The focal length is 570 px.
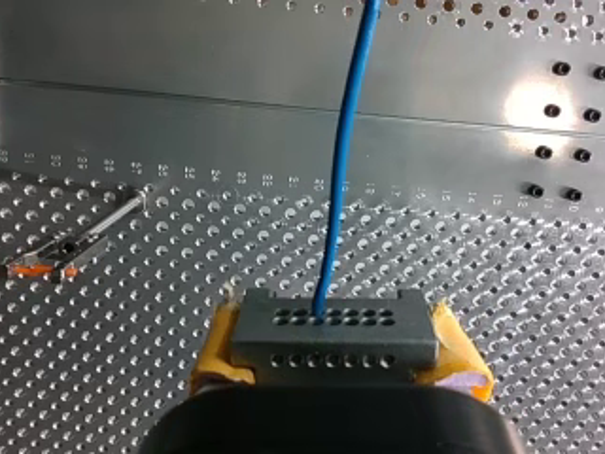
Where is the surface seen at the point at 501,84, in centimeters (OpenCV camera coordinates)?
(14.6, -10.4, 41.5)

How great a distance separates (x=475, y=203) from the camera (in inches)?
17.35

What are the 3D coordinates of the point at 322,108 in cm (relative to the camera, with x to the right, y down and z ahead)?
(1.5, -8.8, 42.5)

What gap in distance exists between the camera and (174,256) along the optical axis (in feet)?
1.510

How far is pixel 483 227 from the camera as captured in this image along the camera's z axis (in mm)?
446

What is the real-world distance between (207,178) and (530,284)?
0.899 ft

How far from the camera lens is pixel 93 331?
18.93 inches

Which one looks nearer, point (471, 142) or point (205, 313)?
point (471, 142)

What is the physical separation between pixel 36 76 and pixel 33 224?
0.112m

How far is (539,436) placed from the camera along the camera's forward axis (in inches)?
19.59

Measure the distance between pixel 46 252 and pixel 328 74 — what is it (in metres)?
0.225

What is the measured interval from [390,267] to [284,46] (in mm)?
188

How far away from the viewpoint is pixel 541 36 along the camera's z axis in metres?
0.405

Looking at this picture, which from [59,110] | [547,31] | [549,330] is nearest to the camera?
[547,31]

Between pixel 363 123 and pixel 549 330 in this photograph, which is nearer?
pixel 363 123

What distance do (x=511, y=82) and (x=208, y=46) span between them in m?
0.221

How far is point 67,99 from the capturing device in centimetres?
42.9

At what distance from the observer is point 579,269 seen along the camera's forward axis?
0.453 m

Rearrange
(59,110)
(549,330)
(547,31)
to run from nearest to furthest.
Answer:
(547,31), (59,110), (549,330)

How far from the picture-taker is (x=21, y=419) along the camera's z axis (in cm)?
50.6

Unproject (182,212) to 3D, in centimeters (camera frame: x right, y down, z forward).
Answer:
(-9.4, -1.1, 45.0)

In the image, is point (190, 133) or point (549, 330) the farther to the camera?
point (549, 330)

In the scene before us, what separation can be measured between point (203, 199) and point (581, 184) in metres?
0.293
